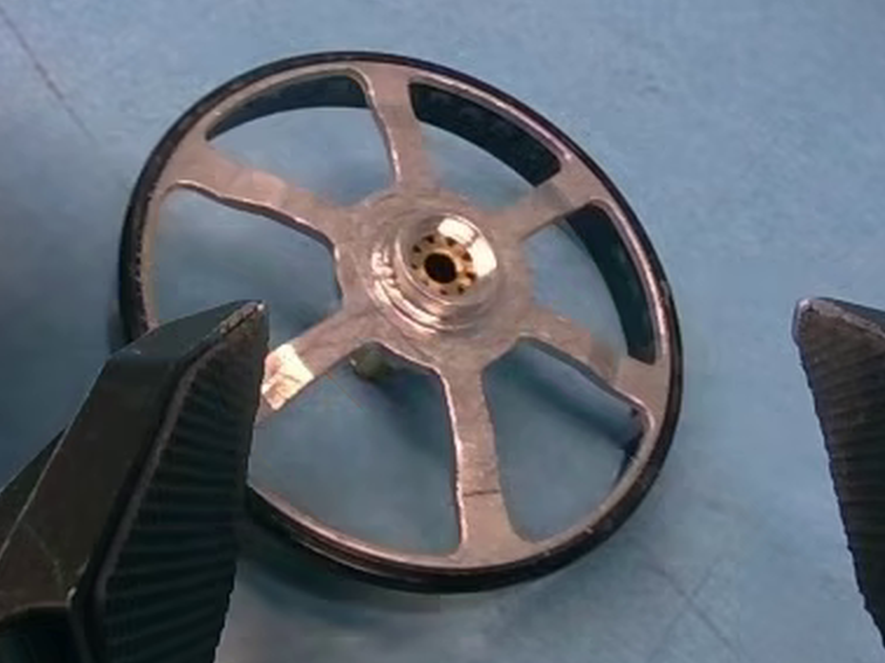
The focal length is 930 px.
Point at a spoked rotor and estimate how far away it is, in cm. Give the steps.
Pixel: (431, 265)
Endpoints: (244, 76), (576, 556)
Apparent size = √((576 − 244)² + (556 − 76)²) = 584 px
Real size ≈ 8.9 cm
Depth = focal length × real size / apparent size = 930 × 8.9 / 584 = 14.2 cm
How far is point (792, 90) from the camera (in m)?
0.211
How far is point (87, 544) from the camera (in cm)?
6.1
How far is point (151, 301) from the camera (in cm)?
13.3
